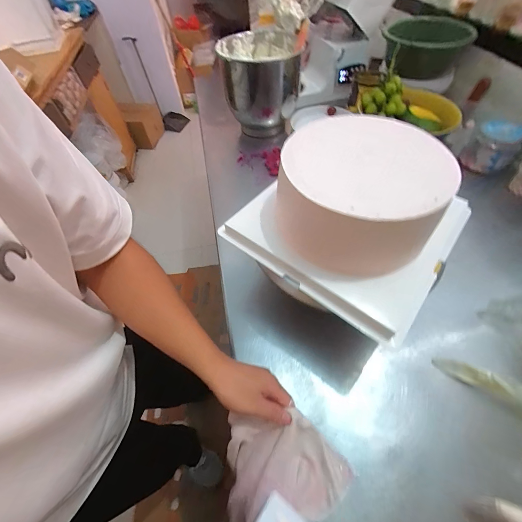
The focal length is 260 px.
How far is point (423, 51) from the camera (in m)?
0.691
